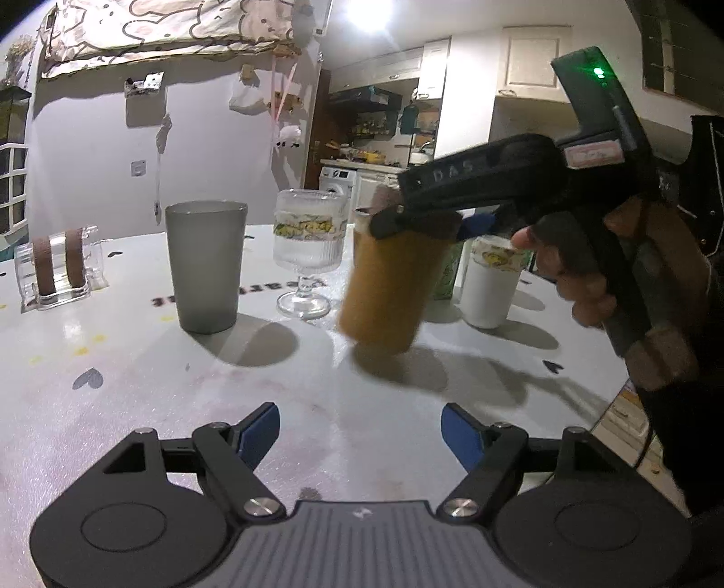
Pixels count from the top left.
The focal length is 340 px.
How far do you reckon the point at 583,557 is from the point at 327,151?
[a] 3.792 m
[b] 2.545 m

a

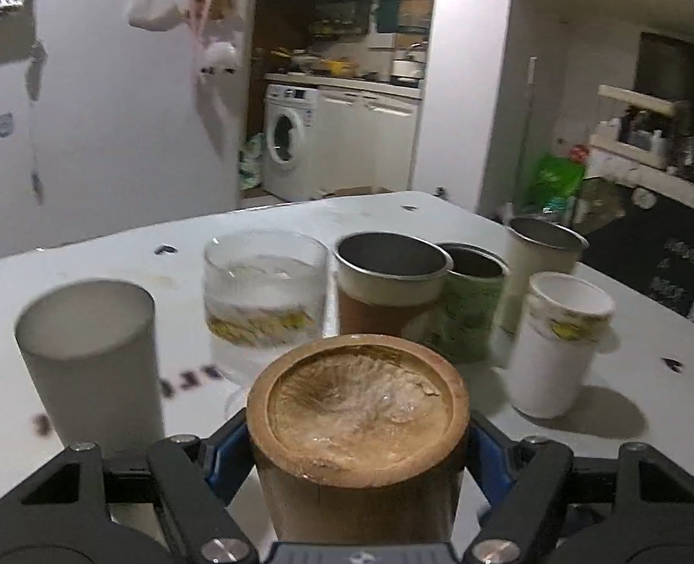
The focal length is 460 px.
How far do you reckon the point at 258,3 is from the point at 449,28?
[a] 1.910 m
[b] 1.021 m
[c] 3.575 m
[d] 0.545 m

a

